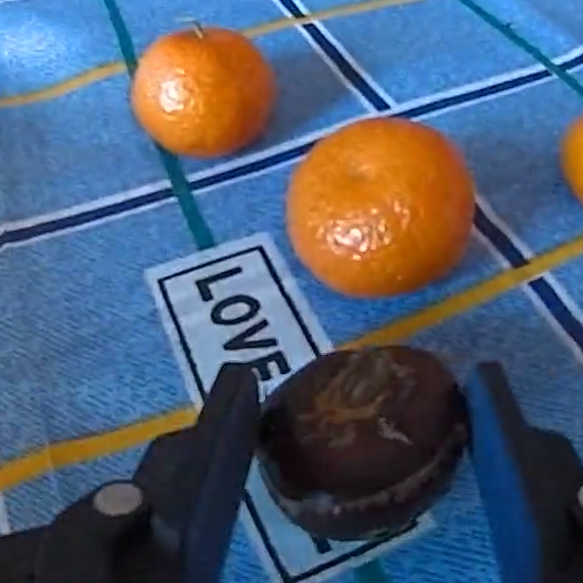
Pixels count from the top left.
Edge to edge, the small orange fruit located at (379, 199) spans 5 cm.
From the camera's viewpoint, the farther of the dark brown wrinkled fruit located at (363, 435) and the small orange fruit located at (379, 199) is the small orange fruit.
